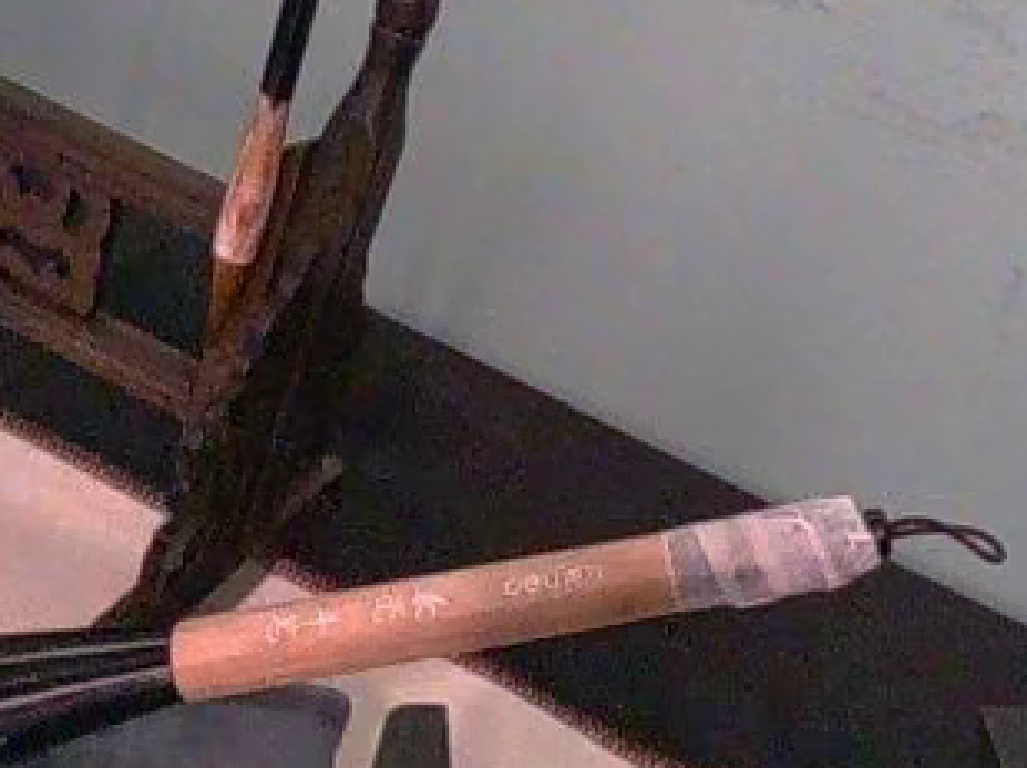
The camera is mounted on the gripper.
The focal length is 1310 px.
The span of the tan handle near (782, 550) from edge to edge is 1.3 cm.
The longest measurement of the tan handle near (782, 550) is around 11.2 cm.
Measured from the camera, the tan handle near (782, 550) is 20.7 cm away.
